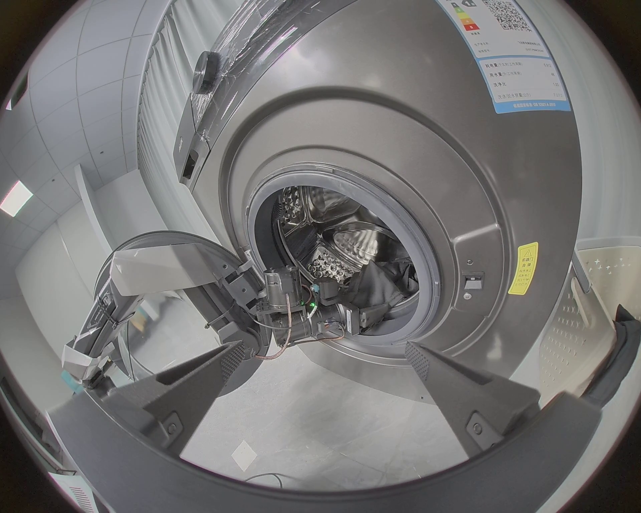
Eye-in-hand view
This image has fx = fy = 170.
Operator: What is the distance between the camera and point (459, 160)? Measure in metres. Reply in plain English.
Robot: The depth of point (459, 160) is 0.090 metres.
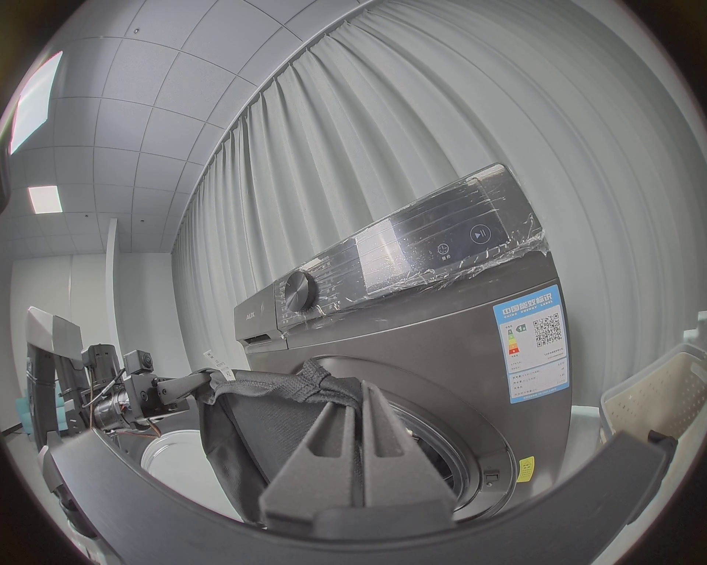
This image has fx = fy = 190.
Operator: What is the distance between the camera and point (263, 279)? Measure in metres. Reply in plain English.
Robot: The depth of point (263, 279) is 1.174 metres.
